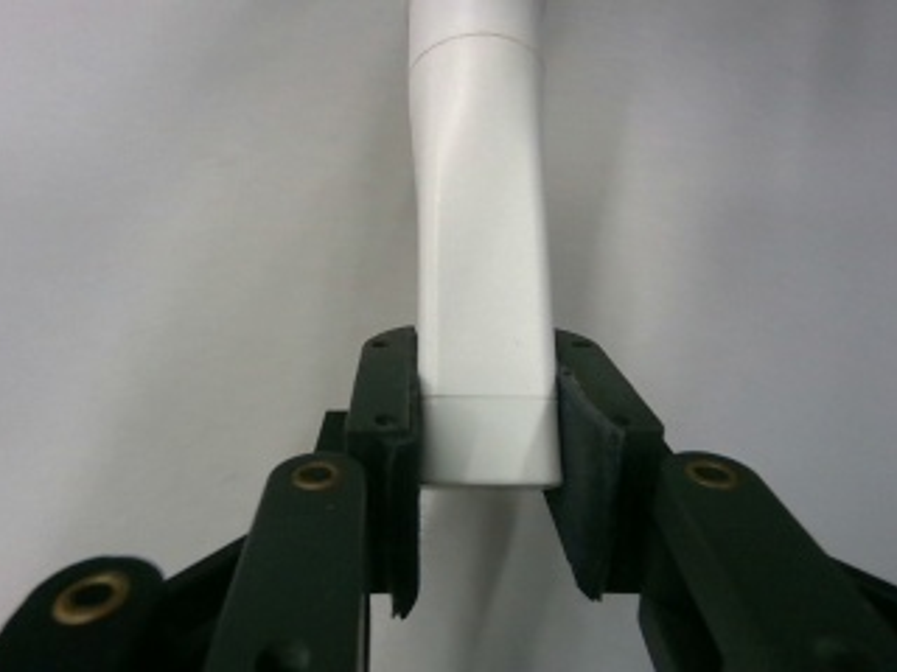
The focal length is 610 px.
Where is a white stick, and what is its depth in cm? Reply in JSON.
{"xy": [486, 326], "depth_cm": 9.7}
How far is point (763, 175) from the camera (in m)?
0.155
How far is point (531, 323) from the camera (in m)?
0.098
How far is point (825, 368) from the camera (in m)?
0.129
